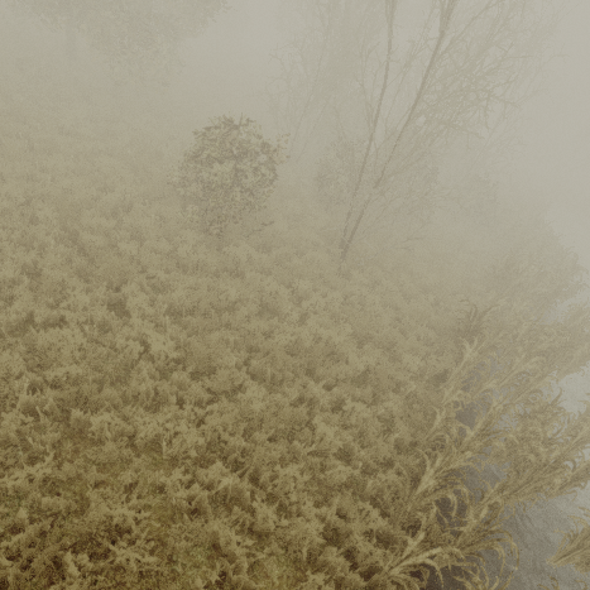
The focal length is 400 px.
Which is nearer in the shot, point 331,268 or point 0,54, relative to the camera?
point 331,268

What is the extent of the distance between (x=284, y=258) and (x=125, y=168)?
5817 mm

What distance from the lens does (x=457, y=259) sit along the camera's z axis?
16.9 m

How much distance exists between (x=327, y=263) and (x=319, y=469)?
6.81 metres

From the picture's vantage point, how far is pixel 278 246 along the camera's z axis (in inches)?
497

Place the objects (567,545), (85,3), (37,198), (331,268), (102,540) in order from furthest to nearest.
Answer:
(85,3) → (331,268) → (37,198) → (567,545) → (102,540)

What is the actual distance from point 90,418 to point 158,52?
56.2ft

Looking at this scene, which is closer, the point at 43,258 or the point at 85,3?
the point at 43,258

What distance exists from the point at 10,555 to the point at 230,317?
5463mm

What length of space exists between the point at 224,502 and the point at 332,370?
3.50 meters

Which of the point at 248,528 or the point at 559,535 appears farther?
the point at 559,535

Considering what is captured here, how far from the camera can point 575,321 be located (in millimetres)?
13904

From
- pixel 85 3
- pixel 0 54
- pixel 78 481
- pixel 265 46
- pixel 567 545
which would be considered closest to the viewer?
pixel 78 481

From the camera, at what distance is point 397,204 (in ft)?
65.7

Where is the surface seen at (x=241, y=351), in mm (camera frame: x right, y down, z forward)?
(-1087, 1176, 8230)

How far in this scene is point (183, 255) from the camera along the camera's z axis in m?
9.85

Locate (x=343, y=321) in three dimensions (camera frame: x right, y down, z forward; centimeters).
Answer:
(119, 67, 998)

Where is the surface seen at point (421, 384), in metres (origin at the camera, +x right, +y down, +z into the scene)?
(2.97, 2.12, 9.45)

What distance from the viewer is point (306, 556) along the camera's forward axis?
208 inches

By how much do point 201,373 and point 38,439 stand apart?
2.85 m

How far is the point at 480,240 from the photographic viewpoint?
2047cm

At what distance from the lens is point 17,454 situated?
5.40 metres

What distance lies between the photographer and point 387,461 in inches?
298
